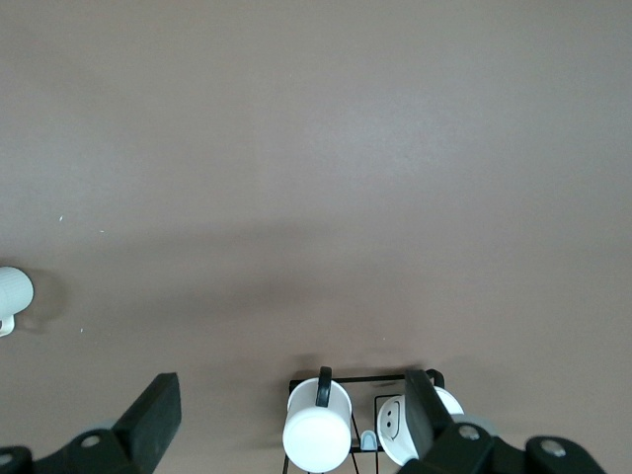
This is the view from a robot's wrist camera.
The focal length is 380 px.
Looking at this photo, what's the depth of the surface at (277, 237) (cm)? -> Approx. 59 cm.
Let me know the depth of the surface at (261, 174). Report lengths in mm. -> Approx. 580 mm.
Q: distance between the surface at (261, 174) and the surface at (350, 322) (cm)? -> Approx. 27 cm.
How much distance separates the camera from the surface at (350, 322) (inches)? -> Approx. 24 in.
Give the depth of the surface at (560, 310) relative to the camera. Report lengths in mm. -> Approx. 598 mm.
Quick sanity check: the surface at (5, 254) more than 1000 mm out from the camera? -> No.
